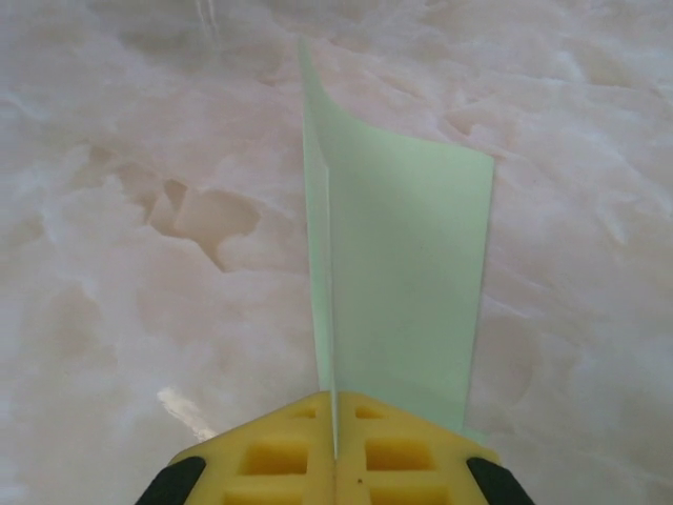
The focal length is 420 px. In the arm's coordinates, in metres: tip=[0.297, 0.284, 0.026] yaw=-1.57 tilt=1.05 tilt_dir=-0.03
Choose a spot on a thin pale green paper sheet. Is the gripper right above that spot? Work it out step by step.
Thin pale green paper sheet: at (398, 204)
Where the gripper would land: (335, 429)
Gap right in the picture ≈ 0.023 m
Gap up in the picture ≈ 0.076 m
Picture right, in the arm's axes = (cos(yaw), sin(yaw)) = (cos(-1.57), sin(-1.57)) = (0.001, -1.000)
Picture up, in the arm's axes = (-sin(yaw), cos(yaw)) = (1.000, 0.001)
Move = gap right × picture right + gap up × picture up = 0.023 × (0.001, -1.000) + 0.076 × (1.000, 0.001) = (0.076, -0.023) m
Target = tip + move = (0.297, 0.284) + (0.076, -0.023) = (0.373, 0.261) m
Distance to move = √(0.076² + (-0.023)²) = 0.079 m
Lined up (within 0.02 m)? 0.079 ≥ 0.02, so no
